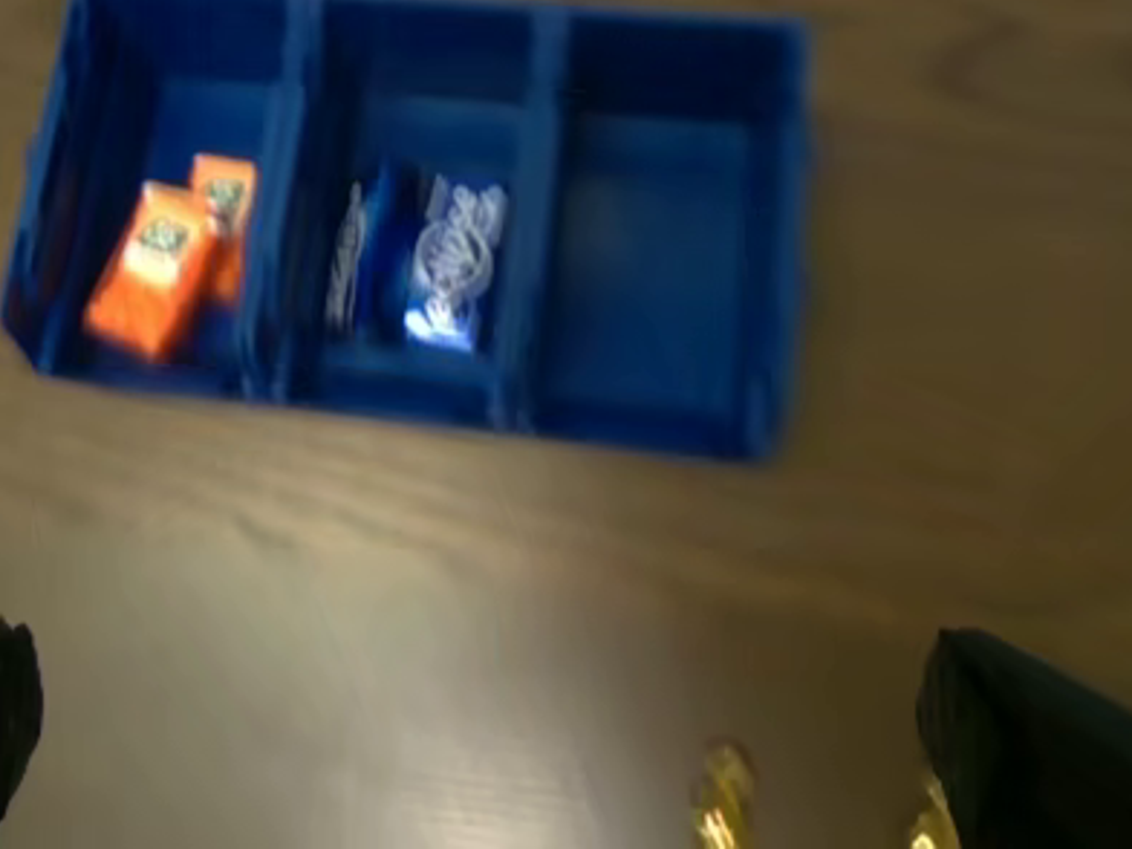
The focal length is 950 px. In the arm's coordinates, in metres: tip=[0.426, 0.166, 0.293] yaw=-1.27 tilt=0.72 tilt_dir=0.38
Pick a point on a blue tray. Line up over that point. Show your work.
Blue tray: pixel (625, 111)
Going straight down, the gripper lands at: (540, 573)
Gap right in the image ≈ 0.036 m
Gap up in the image ≈ 0.206 m
Image right, in the arm's axes = (cos(yaw), sin(yaw)) = (cos(-1.27), sin(-1.27)) = (0.296, -0.955)
Image up, in the arm's axes = (-sin(yaw), cos(yaw)) = (0.955, 0.296)
Move = gap right * image right + gap up * image up = 0.036 * (0.296, -0.955) + 0.206 * (0.955, 0.296) = (0.207, 0.027) m
Target = tip + move = (0.426, 0.166) + (0.207, 0.027) = (0.633, 0.193) m
Length of the move = sqrt(0.207^2 + 0.027^2) = 0.209 m
Lined up already (within 0.02 m)? 0.209 >= 0.02, so no
